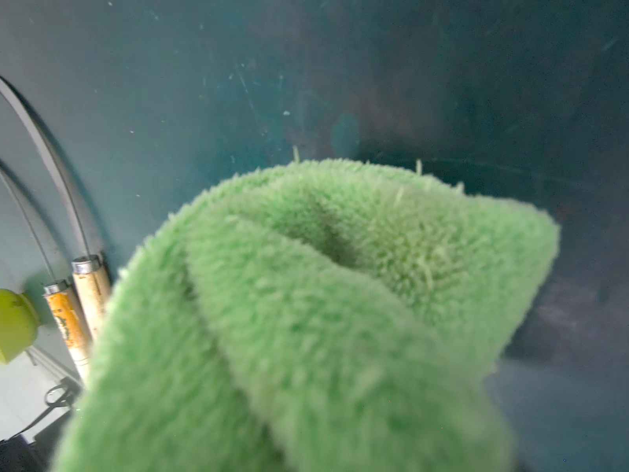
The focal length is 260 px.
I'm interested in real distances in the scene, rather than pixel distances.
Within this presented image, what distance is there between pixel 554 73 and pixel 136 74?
0.172m

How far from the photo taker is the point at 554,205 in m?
0.076

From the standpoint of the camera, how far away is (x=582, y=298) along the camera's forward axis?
8.0 centimetres

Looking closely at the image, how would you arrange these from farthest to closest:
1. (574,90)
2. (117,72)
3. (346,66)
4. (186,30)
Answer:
(117,72) → (186,30) → (346,66) → (574,90)

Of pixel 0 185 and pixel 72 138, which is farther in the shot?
pixel 0 185

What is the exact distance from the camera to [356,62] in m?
0.087

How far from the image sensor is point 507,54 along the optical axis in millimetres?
70

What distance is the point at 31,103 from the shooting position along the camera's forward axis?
0.640 feet

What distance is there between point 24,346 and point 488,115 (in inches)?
24.62

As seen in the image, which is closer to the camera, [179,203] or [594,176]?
[594,176]

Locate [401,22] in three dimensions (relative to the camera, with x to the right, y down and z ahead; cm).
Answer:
(2.6, -6.0, 7.8)

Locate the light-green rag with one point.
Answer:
(322, 306)

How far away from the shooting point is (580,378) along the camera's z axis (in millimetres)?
86

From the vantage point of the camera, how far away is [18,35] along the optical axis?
17.3 centimetres

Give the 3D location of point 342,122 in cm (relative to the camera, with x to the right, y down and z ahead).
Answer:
(1.0, -3.8, 9.5)

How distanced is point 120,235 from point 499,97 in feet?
0.775

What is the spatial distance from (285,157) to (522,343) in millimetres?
108

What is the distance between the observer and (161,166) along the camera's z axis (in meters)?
0.150
